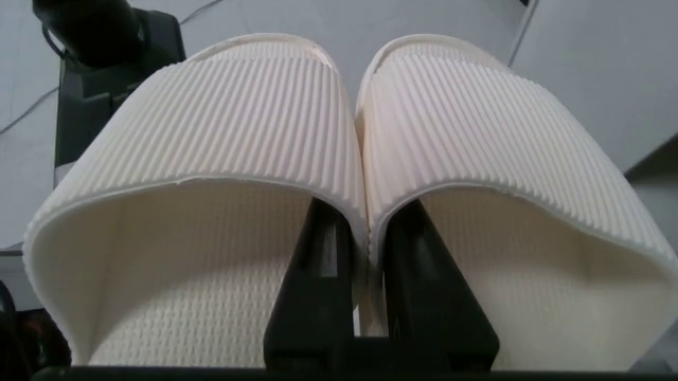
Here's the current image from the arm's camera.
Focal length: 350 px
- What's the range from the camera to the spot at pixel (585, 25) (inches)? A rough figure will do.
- It's roughly 19 in from the lens.
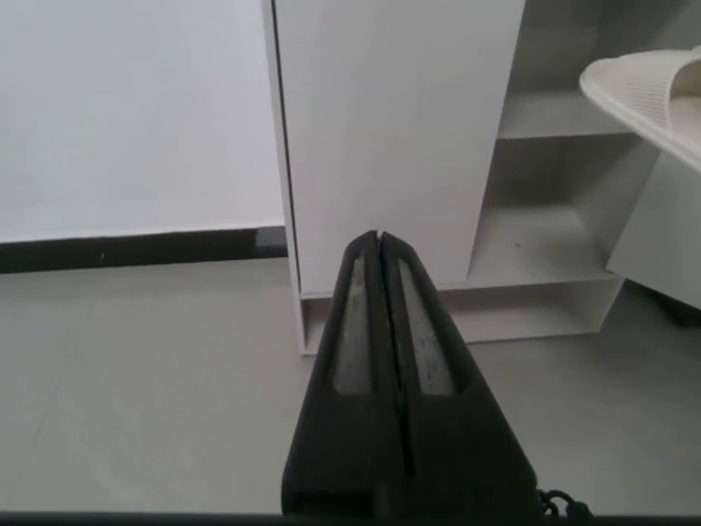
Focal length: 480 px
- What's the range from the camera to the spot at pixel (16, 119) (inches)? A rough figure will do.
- It's roughly 31 in from the lens.
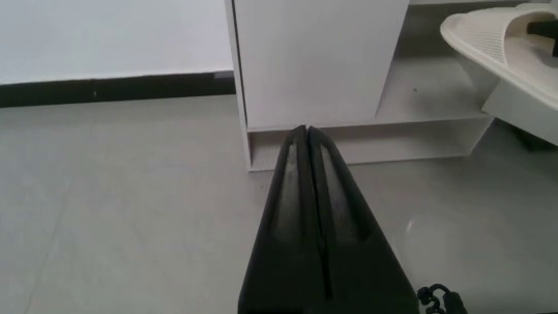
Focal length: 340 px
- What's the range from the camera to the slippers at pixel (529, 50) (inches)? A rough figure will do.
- It's roughly 15 in from the lens.
